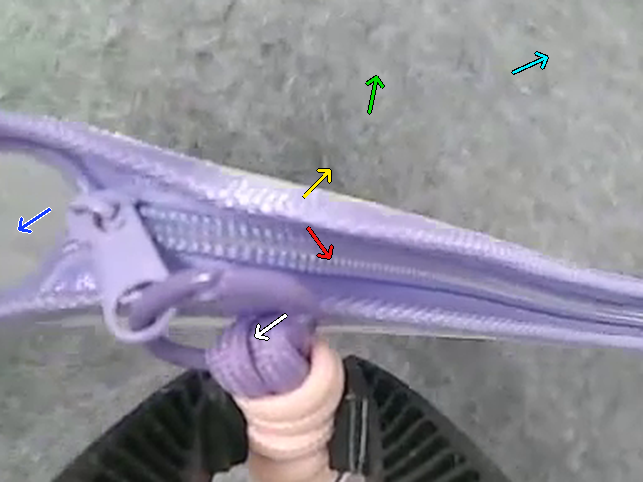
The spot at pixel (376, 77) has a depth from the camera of 33.5 centimeters.
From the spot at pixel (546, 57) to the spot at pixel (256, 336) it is 28.4 centimeters.
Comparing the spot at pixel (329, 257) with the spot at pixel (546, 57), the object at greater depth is the spot at pixel (546, 57).
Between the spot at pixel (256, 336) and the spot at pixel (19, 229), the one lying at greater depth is the spot at pixel (19, 229).
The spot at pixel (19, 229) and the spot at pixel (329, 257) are 21.7 centimeters apart.
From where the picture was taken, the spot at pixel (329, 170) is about 32.2 centimeters away.
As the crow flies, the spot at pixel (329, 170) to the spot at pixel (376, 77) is 4.9 centimeters.
